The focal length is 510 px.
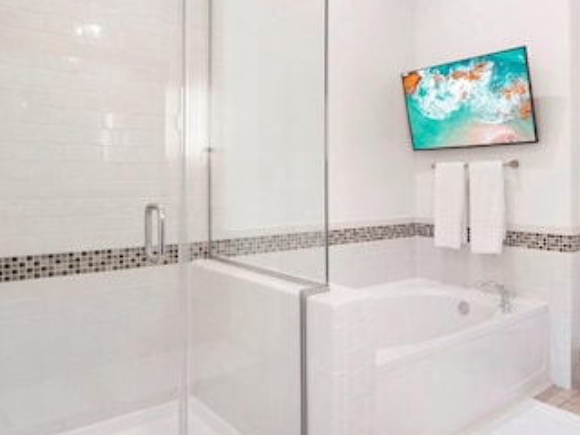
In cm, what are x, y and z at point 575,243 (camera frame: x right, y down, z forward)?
(153, 14, 251)

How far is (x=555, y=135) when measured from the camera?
8.30 ft

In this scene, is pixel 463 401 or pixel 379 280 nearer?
pixel 463 401

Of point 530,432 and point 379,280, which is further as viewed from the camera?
point 379,280

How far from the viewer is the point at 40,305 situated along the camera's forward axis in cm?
218

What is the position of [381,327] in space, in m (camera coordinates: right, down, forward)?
(0.54, 0.62, 2.90)

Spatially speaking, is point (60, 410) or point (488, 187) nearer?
point (60, 410)

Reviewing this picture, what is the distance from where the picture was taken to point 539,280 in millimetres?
2652

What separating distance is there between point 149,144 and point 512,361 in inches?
78.1

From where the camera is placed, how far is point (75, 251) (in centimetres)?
223

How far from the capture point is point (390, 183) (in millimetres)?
3240

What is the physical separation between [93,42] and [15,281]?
0.98 metres

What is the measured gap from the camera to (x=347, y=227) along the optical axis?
3.05 meters

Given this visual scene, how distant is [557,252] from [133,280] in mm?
2106

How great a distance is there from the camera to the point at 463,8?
9.70ft

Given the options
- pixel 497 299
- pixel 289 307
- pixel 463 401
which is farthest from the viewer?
pixel 497 299

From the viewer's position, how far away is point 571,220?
2493 mm

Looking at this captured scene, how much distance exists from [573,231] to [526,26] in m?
1.18

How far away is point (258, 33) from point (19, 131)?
97 cm

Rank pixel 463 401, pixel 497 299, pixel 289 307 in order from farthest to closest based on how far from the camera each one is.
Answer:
pixel 497 299
pixel 463 401
pixel 289 307

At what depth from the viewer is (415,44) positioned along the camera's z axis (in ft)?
10.8

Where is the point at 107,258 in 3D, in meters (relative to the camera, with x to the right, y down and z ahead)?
(-0.73, 0.16, 2.28)

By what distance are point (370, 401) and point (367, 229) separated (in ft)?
4.92
